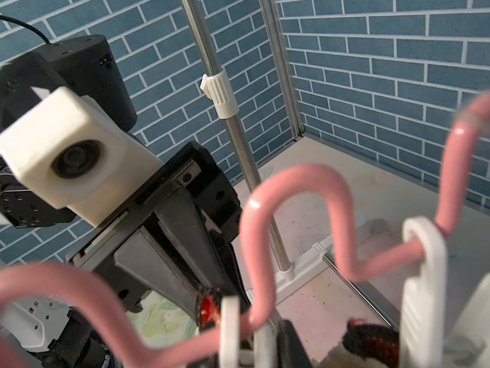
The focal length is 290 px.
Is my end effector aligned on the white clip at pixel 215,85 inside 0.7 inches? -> no
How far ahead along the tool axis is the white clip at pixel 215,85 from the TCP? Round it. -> Around 11 inches to go.
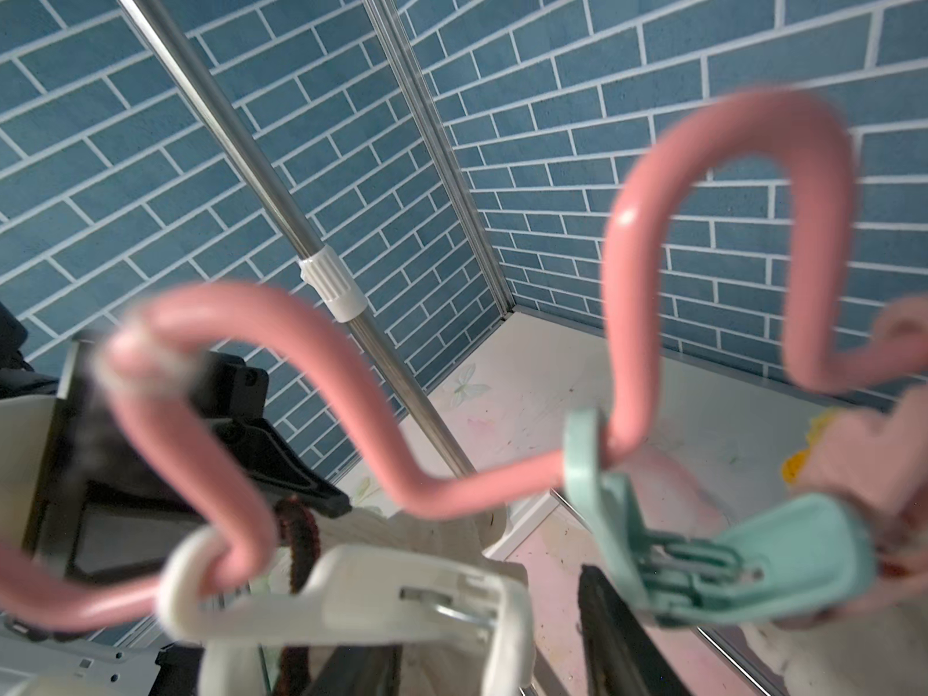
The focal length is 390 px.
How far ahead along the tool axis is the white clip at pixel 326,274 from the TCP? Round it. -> Around 8 inches to go.
